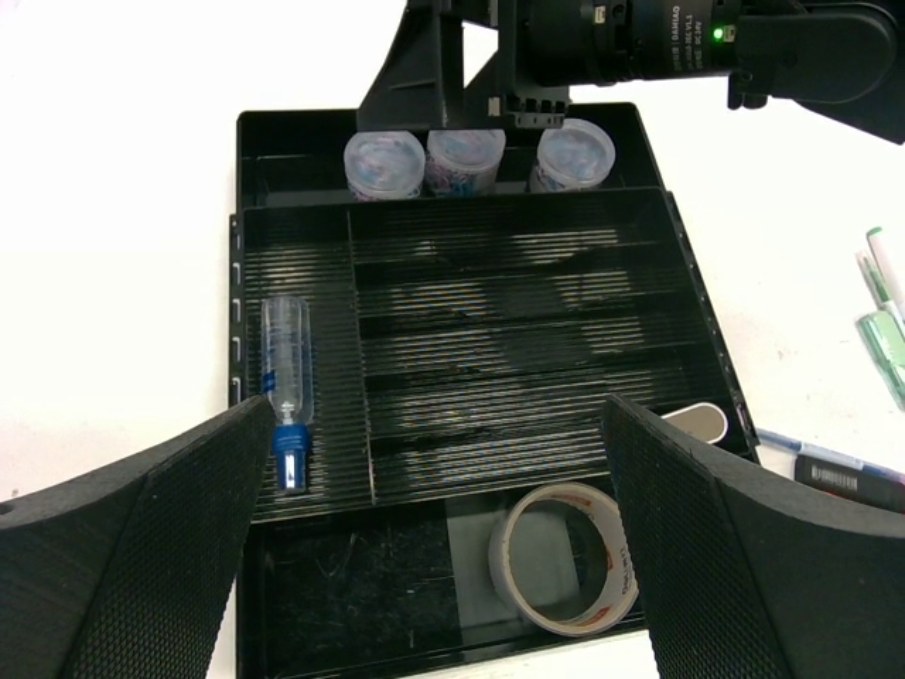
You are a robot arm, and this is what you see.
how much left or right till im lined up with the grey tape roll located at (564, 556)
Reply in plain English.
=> 7.6 cm right, more or less.
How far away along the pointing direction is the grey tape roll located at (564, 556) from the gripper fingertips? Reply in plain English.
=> Still 5.5 cm.
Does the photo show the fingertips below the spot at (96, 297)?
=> Yes.
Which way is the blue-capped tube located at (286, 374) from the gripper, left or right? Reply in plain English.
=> Looks like left.
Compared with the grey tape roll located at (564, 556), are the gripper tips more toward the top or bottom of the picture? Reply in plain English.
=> The gripper tips are nearer the top of the picture than the grey tape roll located at (564, 556).
